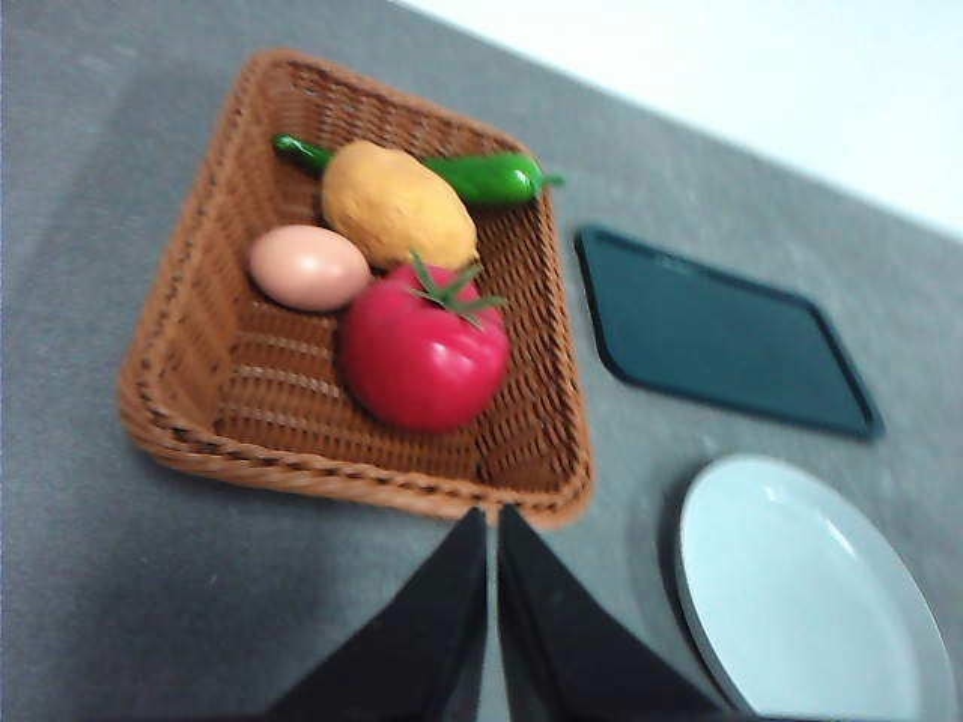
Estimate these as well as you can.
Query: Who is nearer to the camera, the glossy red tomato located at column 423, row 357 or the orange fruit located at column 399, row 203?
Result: The glossy red tomato.
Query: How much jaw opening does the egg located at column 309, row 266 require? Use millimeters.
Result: 43 mm.
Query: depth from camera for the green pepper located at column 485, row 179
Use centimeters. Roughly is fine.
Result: 42 cm.
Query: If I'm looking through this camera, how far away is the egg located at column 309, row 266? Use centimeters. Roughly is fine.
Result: 34 cm.
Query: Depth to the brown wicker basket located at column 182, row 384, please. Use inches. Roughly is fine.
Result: 11 in.
